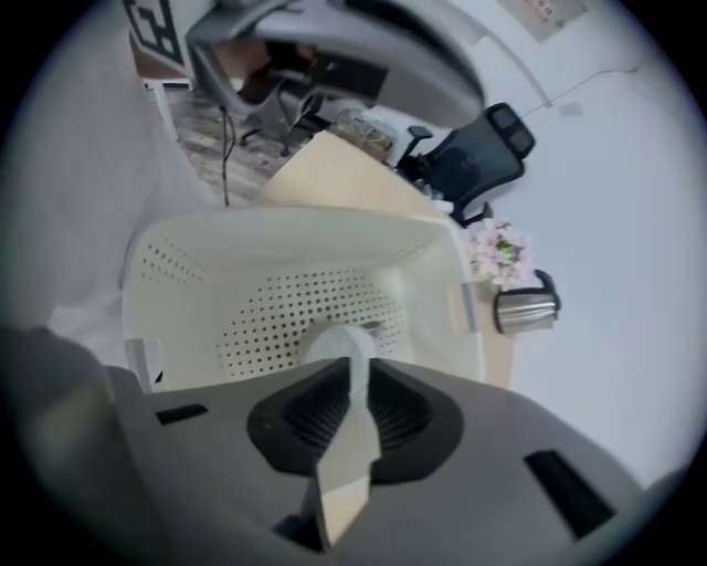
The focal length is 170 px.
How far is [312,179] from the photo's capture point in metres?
0.272

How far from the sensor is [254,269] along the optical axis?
21.3 centimetres

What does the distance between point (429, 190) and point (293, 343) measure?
3.233ft

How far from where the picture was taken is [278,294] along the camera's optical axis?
218 millimetres

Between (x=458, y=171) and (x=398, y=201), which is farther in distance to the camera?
(x=458, y=171)

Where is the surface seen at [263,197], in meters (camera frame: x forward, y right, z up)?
(0.234, -0.149, 0.137)

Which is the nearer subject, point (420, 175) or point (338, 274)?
point (338, 274)

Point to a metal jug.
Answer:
(524,307)

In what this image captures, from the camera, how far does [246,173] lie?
0.997 m

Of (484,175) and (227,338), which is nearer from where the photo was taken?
(227,338)

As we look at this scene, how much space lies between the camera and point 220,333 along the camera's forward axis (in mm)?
178

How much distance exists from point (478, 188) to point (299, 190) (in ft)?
3.405

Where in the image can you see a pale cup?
(330,341)

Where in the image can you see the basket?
[199,265]

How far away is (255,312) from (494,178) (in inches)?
48.74

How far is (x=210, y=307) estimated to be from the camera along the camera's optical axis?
0.178 meters

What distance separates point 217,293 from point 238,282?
0.033 meters

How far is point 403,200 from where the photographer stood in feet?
1.140

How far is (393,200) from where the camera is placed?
0.336 metres

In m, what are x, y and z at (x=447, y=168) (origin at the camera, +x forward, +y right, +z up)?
(0.752, 0.514, 0.630)
